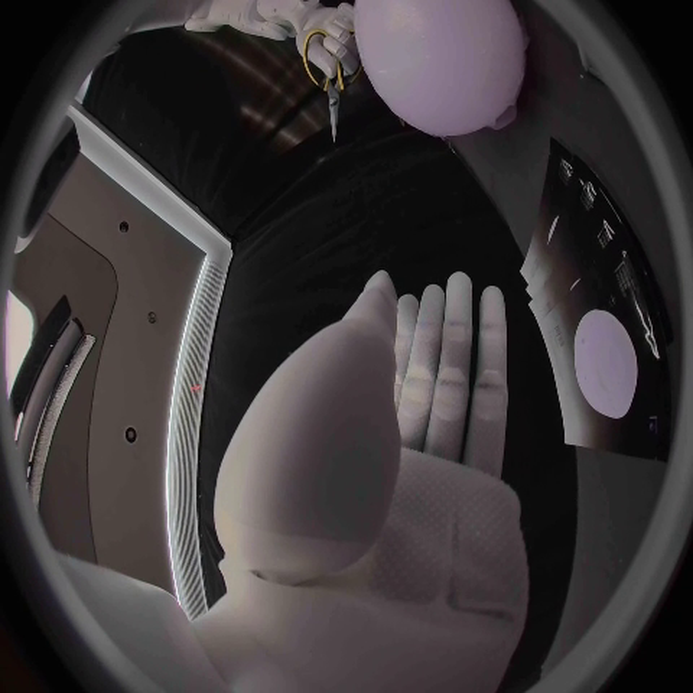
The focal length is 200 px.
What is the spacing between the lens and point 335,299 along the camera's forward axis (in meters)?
0.785

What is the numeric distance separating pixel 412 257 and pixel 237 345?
40.29 inches

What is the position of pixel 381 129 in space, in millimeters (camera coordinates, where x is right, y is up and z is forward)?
(215, 1117, 964)

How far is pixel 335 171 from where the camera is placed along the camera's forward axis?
1075 mm

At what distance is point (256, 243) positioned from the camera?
1.337 metres

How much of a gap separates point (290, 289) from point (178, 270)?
984 millimetres

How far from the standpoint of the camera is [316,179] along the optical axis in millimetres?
1158

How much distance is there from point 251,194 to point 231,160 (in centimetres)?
27.5

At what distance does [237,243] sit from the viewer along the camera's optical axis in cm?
155.2

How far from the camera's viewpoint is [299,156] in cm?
110.0

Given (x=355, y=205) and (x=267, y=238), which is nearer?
(x=355, y=205)

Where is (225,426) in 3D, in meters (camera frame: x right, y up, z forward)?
(-0.689, -0.363, 0.944)

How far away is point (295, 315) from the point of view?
882 mm

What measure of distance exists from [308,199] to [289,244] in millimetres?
295

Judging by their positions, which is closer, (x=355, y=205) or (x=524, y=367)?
(x=524, y=367)

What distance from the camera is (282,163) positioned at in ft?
3.667
